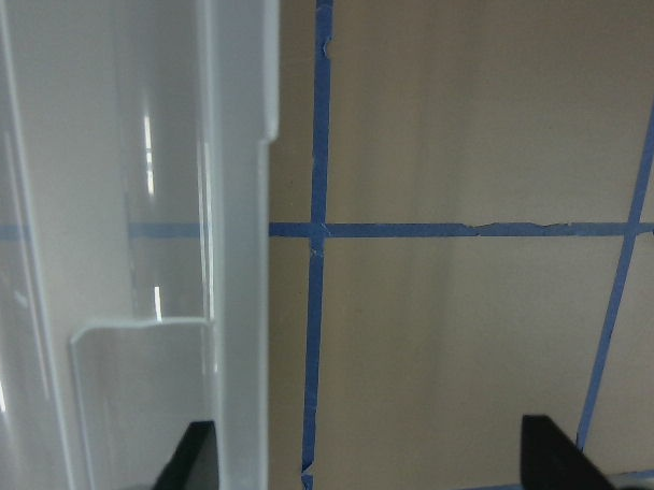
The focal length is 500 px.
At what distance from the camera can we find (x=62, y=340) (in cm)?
33.5

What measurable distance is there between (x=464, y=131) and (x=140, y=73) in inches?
8.08

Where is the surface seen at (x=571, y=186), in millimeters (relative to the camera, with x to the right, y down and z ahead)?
(175, -42, 357)

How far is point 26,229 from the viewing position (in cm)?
30.9

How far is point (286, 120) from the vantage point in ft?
1.03

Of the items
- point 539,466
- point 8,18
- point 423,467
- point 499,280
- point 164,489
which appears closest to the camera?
point 164,489

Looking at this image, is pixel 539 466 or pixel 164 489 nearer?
pixel 164 489

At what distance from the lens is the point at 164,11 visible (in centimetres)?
28.5

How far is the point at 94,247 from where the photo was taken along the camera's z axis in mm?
319

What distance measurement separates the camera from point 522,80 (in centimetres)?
32.8

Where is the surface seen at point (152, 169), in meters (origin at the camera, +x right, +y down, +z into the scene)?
(-0.108, -0.047, 0.310)

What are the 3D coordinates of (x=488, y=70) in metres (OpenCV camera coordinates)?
(0.104, -0.113, 0.323)

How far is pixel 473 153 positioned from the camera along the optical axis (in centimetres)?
33.9

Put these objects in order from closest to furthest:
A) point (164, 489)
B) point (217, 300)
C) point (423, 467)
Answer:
point (164, 489), point (217, 300), point (423, 467)

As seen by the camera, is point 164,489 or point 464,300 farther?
point 464,300

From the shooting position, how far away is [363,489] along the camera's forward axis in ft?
1.36

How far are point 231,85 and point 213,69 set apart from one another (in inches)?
0.54

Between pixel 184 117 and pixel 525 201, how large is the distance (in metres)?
0.24

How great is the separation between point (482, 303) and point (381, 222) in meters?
0.10

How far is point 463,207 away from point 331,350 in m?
0.14

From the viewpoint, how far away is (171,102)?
11.82 inches

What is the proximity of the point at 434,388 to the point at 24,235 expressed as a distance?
0.31 metres

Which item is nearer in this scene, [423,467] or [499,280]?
[499,280]
